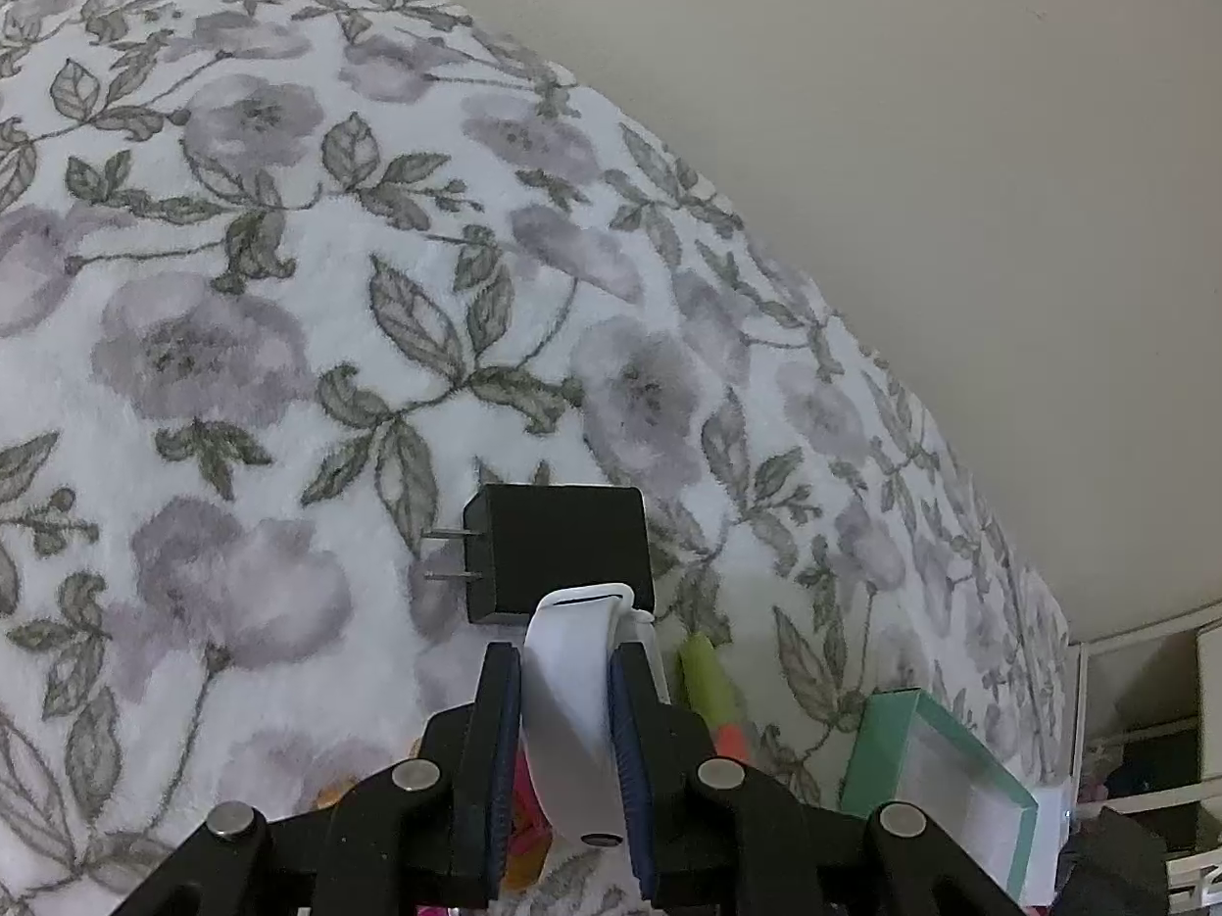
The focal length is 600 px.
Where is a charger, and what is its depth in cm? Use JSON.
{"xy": [557, 551], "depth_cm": 17.3}
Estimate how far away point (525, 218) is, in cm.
24.5
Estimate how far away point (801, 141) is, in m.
0.299
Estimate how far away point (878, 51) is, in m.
0.233
